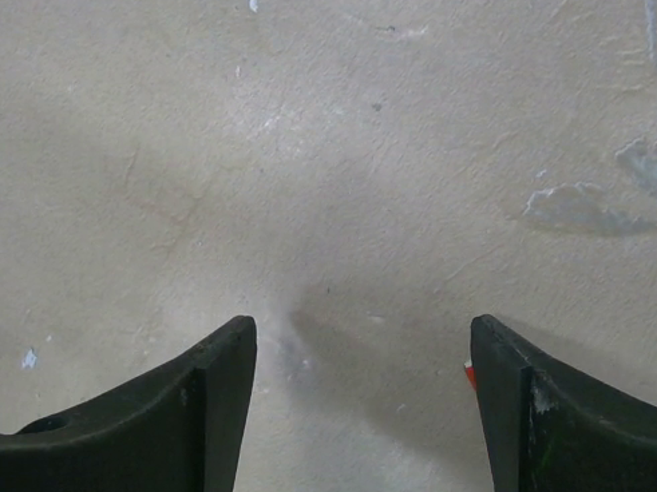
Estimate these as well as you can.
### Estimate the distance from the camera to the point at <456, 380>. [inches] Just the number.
6.0

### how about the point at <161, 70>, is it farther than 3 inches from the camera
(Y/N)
Y.

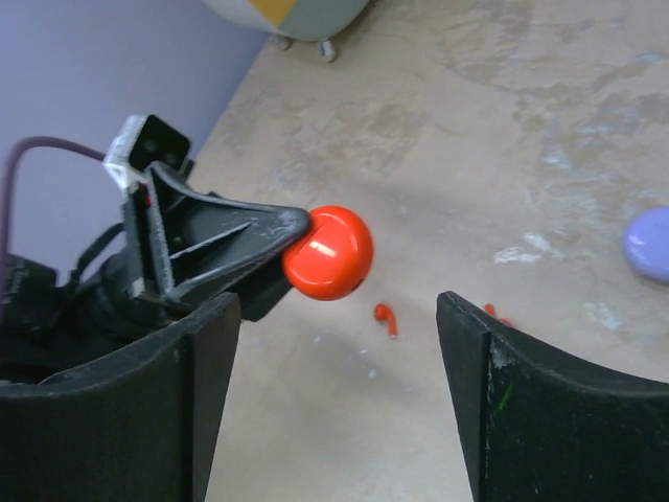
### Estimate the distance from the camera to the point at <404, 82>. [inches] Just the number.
18.3

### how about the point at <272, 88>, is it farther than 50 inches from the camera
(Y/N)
N.

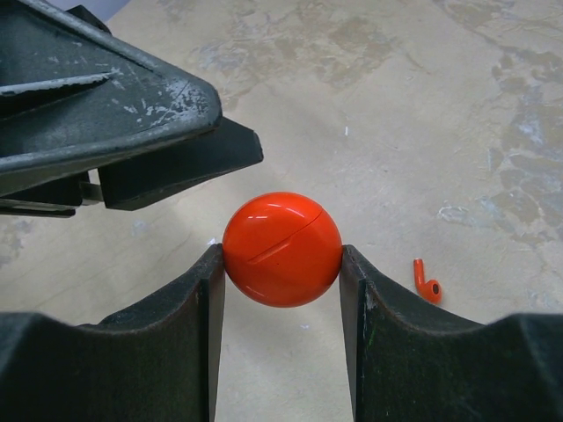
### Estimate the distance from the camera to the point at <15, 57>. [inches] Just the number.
4.1

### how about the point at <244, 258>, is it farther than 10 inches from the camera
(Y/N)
N.

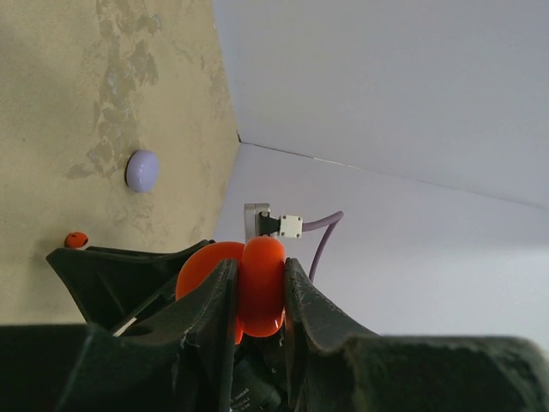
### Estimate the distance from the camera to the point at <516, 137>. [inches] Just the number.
26.6

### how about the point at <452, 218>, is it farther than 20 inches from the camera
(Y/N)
Y.

